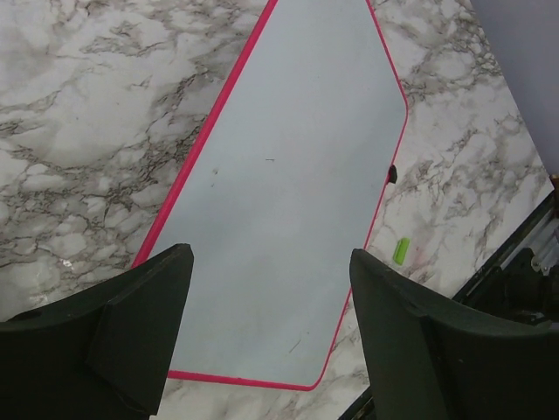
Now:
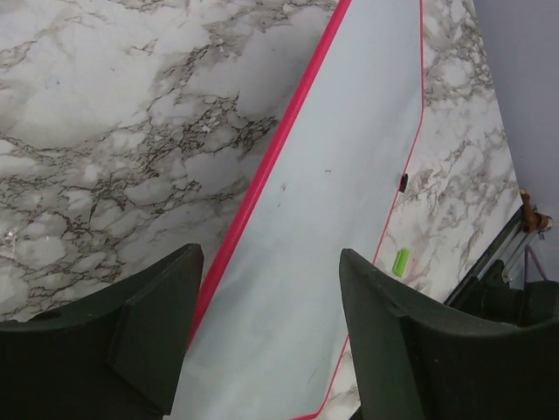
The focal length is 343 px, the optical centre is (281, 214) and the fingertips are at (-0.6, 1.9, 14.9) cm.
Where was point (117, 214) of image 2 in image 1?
[125, 215]
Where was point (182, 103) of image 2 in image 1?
[174, 123]
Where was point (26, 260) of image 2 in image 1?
[58, 251]
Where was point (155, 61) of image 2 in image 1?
[151, 93]
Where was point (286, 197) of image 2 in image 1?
[221, 181]
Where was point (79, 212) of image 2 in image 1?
[96, 214]
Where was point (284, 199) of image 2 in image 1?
[219, 182]
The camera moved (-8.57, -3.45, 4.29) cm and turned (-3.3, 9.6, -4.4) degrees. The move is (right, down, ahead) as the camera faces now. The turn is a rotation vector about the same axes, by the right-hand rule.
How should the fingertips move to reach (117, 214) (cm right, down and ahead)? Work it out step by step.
Match in image 1: (125, 215)
Lens distortion: small
With the camera's turn undone = (125, 215) rotated by (3.3, -9.6, 4.4) degrees = (50, 179)
Shift in x = 50 - 117 = -67 px
Pixels from centre = 50 - 281 = -231 px
Depth = (focal length · move right - pixels from centre · move ahead) / shift = (343 · (-8.57) - (-231) · 4.29) / (-67) = (-2939.51 - (-990.99)) / (-67) = -1948.52 / (-67) = 29.1 cm
Right of the camera ≈ -14.1 cm
Down from the camera ≈ 0.1 cm
Offset = (right, down, depth) - fingertips = (-14.1, 0.1, 29.1) - (-0.6, 1.9, 14.9) = (-13.5, -1.8, 14.2) cm
Between the fingers? no
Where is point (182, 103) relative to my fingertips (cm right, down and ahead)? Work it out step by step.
Match in image 1: (174, 123)
Lens distortion: small
With the camera's turn undone = (174, 123) rotated by (3.3, -9.6, 4.4) degrees = (113, 83)
Shift in x = 113 - 182 = -69 px
Pixels from centre = 113 - 281 = -168 px
Depth = (focal length · move right - pixels from centre · move ahead) / shift = (343 · (-8.57) - (-168) · 4.29) / (-69) = (-2939.51 - (-720.72)) / (-69) = -2218.79 / (-69) = 32.2 cm
Right of the camera = (x - centre x) · depth / focal length = (182 - 281) · 32.2 / 343 = -9.3 cm
Down from the camera = (y - centre y) · depth / focal length = (103 - 214) · 32.2 / 343 = -10.4 cm
Offset = (right, down, depth) - fingertips = (-9.3, -10.4, 32.2) - (-0.6, 1.9, 14.9) = (-8.7, -12.3, 17.3) cm
Between the fingers? no
